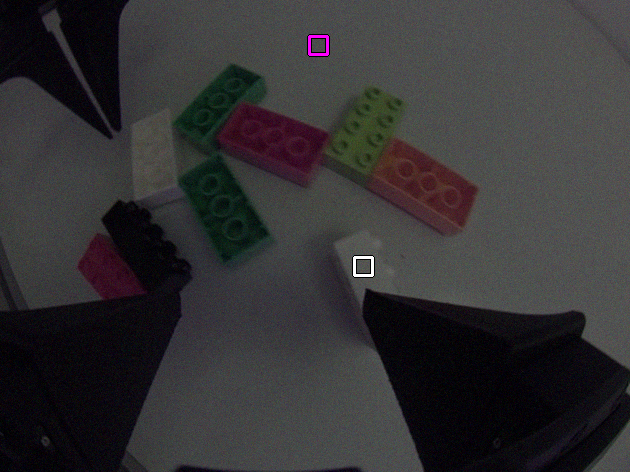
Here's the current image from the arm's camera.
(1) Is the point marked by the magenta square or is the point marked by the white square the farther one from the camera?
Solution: the point marked by the magenta square
